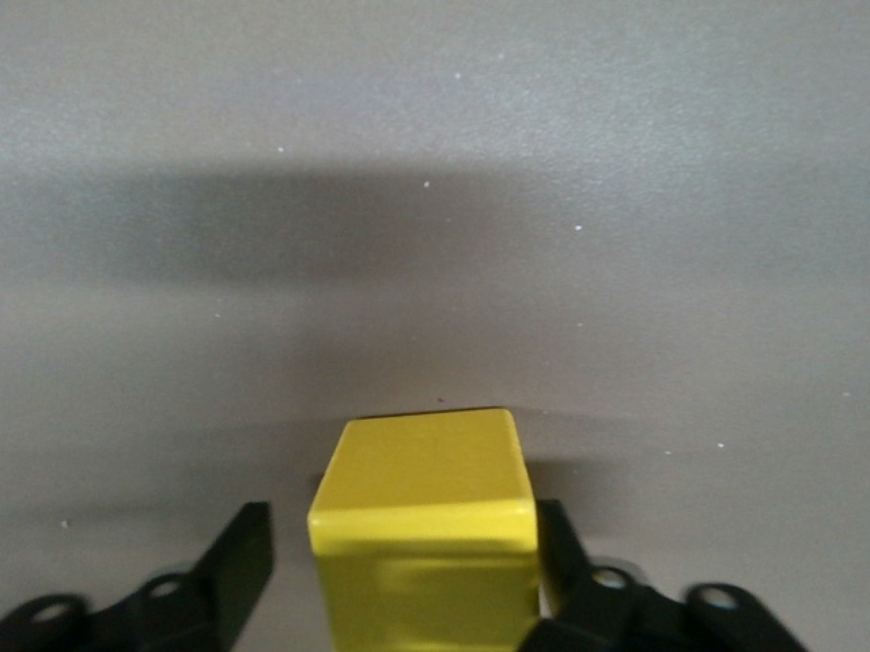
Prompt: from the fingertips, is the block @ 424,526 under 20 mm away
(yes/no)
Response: No.

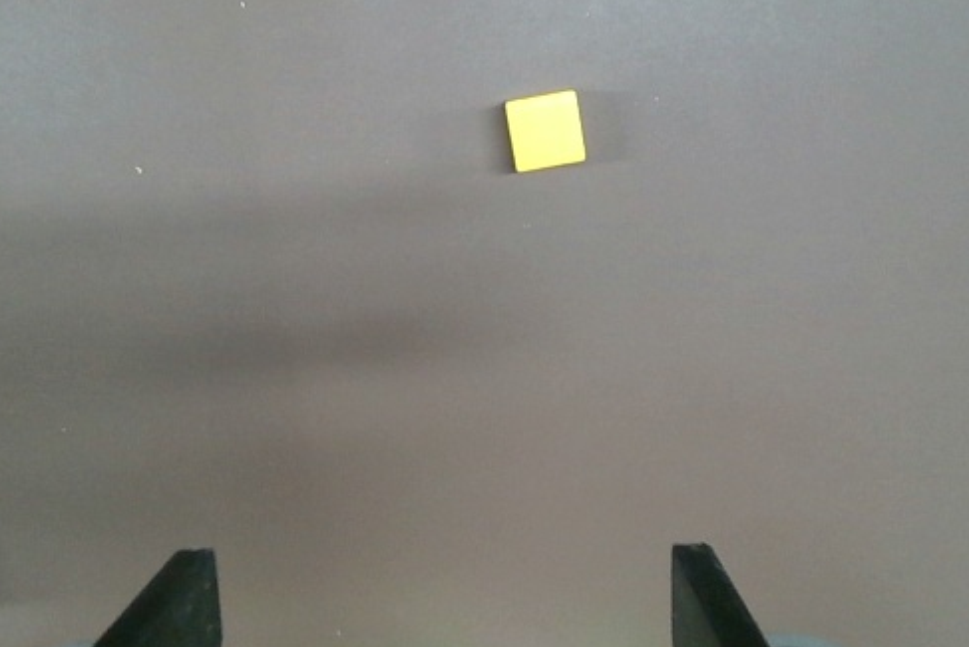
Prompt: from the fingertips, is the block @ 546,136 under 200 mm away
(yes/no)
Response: No.

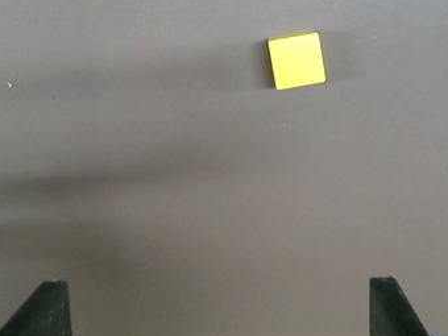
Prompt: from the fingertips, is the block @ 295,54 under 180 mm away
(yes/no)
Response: No.

